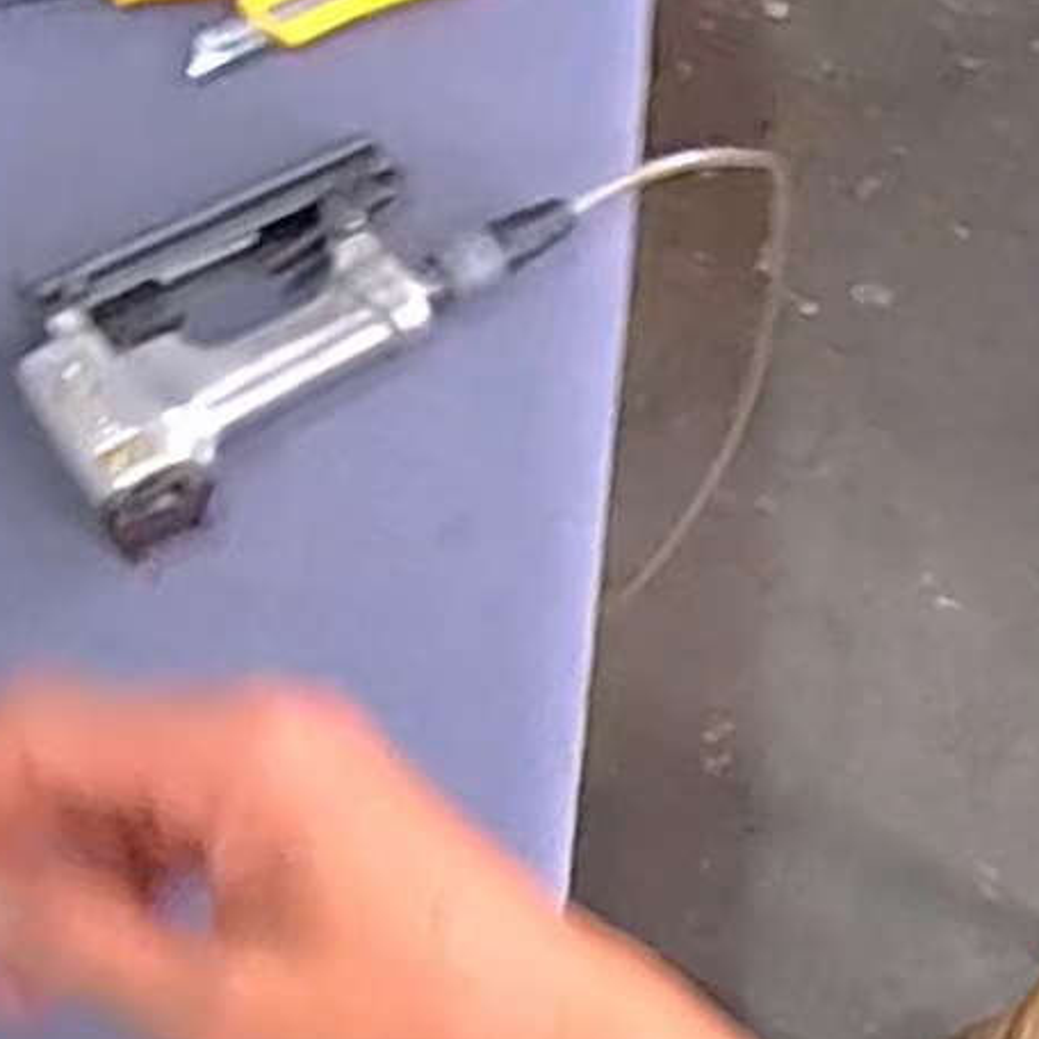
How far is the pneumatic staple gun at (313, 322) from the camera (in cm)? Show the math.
Opposite edges: (131, 559), (589, 199)
Actual span ≈ 26.2 cm
Apparent span = √((589 − 131)² + (559 − 199)²) = 583 px
Focal length ≈ 1600 px
Distance = focal length × actual span / apparent span = 1600 × 26.2 / 583 = 71.9 cm
